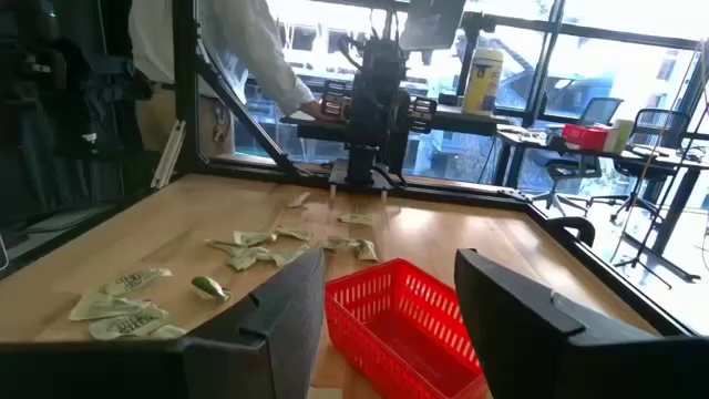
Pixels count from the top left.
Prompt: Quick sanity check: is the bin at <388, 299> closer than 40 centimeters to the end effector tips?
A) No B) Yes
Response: B) Yes

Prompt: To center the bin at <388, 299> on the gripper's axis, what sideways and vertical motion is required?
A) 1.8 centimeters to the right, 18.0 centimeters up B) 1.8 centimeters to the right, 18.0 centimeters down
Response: B) 1.8 centimeters to the right, 18.0 centimeters down

